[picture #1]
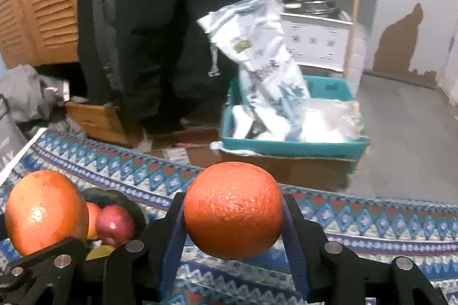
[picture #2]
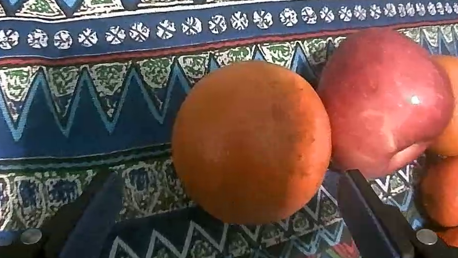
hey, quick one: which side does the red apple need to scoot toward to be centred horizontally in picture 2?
Left.
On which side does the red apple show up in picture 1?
Left.
